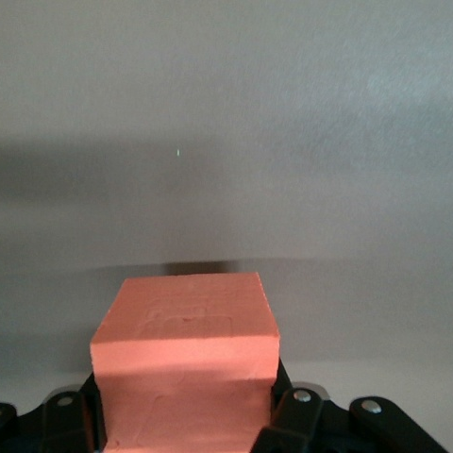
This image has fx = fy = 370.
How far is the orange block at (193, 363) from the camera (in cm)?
12.0
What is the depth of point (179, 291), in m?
0.153
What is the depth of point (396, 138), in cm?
18.1
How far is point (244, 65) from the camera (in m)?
0.174
